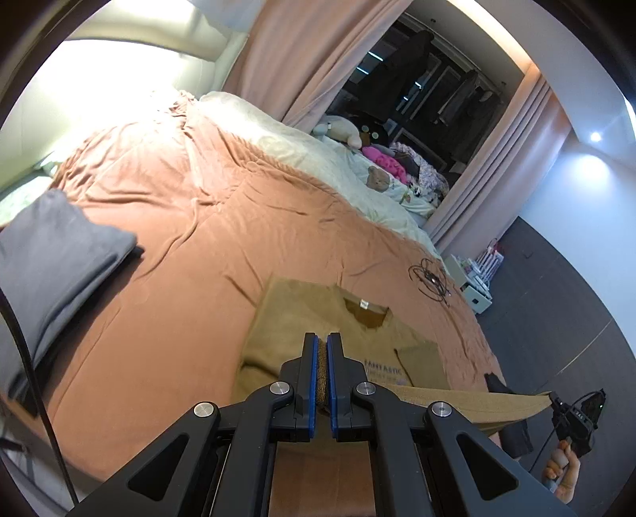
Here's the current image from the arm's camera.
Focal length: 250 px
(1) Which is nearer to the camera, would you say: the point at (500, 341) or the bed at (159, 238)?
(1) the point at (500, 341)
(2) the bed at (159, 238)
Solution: 2
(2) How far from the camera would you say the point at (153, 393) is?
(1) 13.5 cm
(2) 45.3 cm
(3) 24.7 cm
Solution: 3
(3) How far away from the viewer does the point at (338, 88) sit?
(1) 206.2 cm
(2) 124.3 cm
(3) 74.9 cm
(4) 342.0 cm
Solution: 2
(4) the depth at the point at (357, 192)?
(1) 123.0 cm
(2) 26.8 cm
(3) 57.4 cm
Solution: 1
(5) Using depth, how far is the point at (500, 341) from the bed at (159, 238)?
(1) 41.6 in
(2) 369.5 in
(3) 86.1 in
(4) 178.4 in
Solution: 3
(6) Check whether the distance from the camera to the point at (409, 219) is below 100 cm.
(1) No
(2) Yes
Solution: 1
